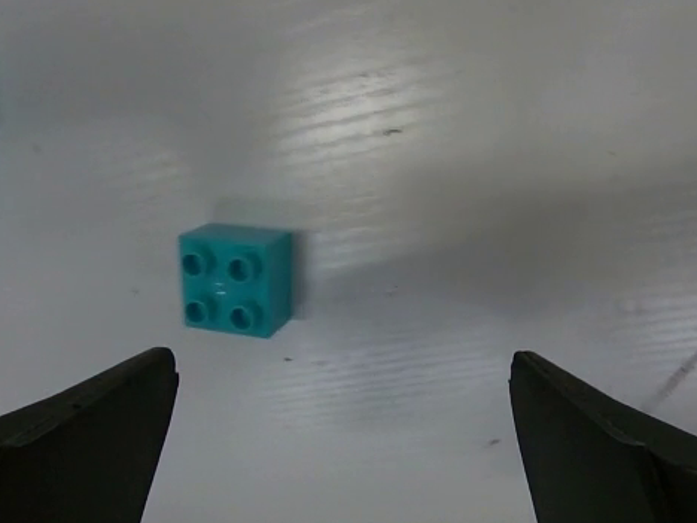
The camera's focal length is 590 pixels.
Operator: Check whether the teal brick at [236, 265] measures more than 1.4 cm from side to side. True or false?
Robot: True.
Operator: What is the depth value of the teal brick at [236, 265], in cm?
Robot: 18.3 cm.
